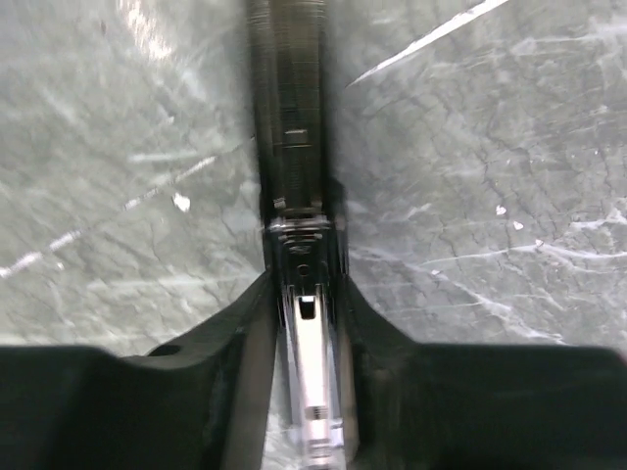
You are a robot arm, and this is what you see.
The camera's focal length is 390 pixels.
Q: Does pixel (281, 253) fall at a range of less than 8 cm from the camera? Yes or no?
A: No.
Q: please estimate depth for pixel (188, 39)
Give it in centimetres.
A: 11.8 cm.
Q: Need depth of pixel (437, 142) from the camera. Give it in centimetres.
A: 13.5 cm.
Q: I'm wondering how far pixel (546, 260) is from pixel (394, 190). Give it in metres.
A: 0.074 m.
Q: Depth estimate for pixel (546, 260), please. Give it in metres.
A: 0.160 m.
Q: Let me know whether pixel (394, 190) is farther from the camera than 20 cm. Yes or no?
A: No.
